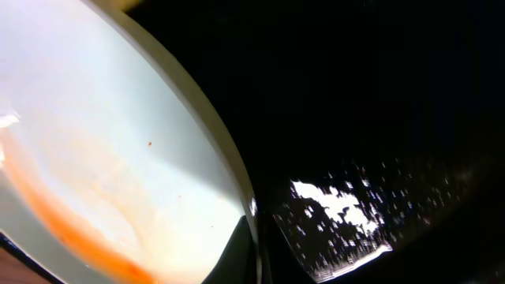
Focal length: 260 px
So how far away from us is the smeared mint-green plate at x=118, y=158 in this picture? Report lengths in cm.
11.6
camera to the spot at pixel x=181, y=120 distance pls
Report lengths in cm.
10.1
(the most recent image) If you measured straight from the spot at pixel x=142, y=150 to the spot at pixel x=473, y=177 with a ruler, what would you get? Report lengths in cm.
12.8
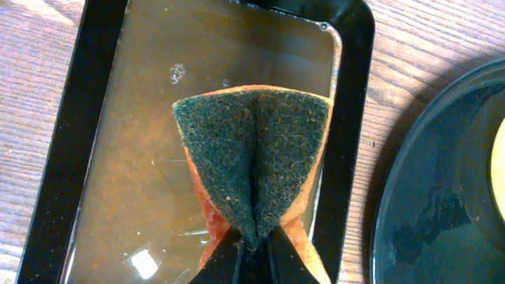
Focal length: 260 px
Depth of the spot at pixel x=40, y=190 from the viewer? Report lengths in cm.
13.7
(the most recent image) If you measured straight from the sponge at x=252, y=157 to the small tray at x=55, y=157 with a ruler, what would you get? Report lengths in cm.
12.5
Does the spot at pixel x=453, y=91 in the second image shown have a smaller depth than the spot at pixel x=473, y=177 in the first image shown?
No.
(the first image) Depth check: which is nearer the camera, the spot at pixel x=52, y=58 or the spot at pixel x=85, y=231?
spot at pixel x=52, y=58
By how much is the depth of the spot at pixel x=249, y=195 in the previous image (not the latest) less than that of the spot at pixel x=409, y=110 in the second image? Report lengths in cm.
12.9
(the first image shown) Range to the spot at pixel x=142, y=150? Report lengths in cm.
11.0
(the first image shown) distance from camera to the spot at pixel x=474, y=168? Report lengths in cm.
8.9
